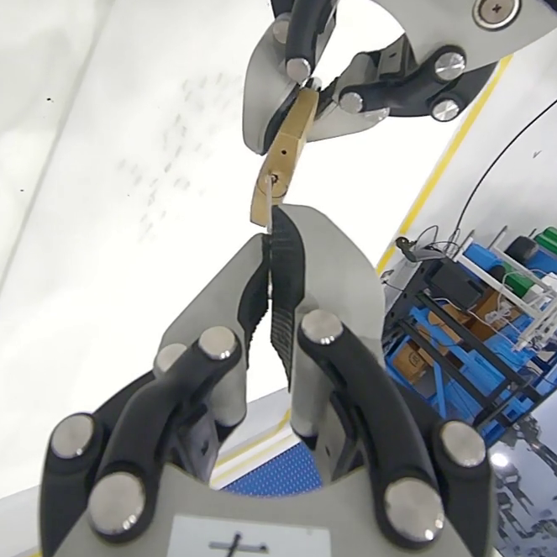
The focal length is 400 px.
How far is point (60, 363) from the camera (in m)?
0.36
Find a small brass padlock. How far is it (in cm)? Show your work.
Pixel: (287, 140)
Edges: (257, 225), (309, 85)
Apparent span = √((309 − 257)² + (225 − 85)²) = 149 px
Real span ≈ 5.5 cm
Depth = focal length × real span ÷ apparent span = 400 × 5.5 ÷ 149 = 14.8 cm
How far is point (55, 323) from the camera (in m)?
0.33
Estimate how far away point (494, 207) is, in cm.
304.4
